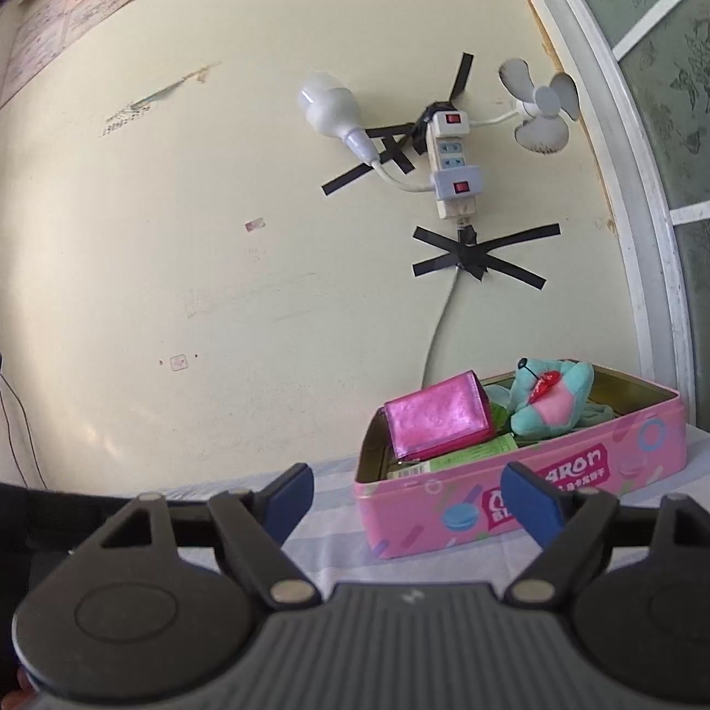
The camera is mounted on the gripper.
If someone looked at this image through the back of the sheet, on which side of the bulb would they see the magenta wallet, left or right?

left

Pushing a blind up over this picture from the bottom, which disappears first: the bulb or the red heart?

the red heart

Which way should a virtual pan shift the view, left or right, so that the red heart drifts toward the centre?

right

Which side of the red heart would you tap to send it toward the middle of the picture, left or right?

right

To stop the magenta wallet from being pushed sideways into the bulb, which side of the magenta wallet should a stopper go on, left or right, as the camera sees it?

left

